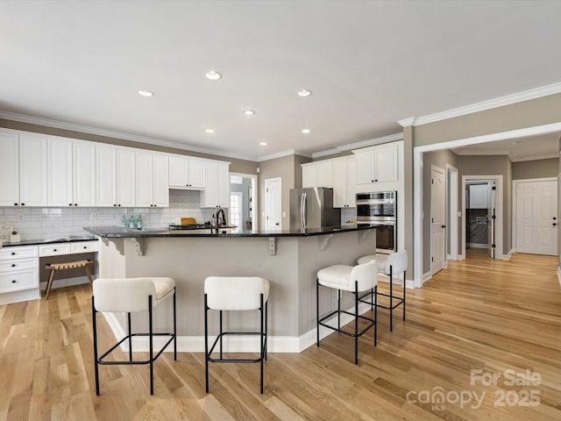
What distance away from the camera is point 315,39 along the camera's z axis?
2.20 metres

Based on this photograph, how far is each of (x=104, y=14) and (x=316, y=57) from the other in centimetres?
167

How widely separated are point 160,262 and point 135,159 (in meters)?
3.26

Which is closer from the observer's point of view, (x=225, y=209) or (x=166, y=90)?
(x=166, y=90)

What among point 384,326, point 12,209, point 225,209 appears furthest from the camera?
point 225,209

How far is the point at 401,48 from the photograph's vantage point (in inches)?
91.3

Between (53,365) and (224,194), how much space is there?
436 centimetres

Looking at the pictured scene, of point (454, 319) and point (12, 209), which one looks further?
point (12, 209)

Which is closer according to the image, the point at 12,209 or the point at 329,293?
the point at 329,293

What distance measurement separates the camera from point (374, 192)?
4.77 metres

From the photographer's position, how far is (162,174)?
17.2 feet

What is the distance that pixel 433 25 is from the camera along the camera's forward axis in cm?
204

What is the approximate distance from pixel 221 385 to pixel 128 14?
2.74 meters

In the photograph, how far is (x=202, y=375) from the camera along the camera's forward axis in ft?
6.73

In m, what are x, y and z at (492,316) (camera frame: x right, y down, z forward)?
(2.50, 1.25, 3.13)

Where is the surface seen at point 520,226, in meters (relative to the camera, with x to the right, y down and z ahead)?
(6.44, 0.44, 7.13)

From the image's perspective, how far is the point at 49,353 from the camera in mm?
2393

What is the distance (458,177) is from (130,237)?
7.22 meters

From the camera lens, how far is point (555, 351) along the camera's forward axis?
236 cm

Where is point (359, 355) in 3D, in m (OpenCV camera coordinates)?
(0.69, 1.26, 2.31)

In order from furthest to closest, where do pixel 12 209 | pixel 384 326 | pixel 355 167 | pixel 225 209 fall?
pixel 225 209
pixel 355 167
pixel 12 209
pixel 384 326

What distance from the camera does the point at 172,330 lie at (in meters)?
2.42

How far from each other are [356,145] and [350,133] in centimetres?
75
